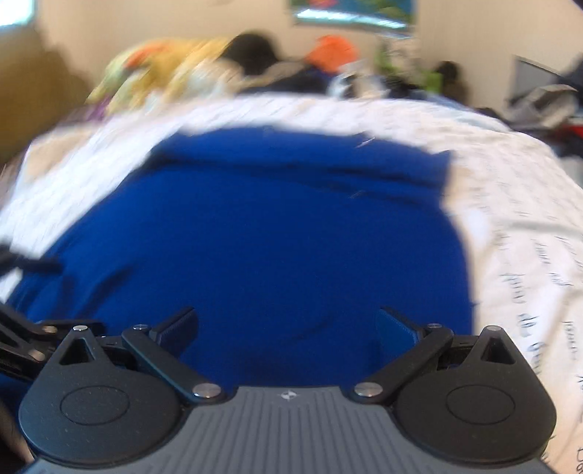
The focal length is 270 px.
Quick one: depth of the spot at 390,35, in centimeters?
184.9 cm.
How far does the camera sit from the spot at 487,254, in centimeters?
18.8 cm.
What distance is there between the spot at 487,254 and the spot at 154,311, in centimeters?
25.2 cm.
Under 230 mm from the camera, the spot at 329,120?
No.
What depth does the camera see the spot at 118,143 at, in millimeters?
447 mm.
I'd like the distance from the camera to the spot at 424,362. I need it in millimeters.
65 mm.
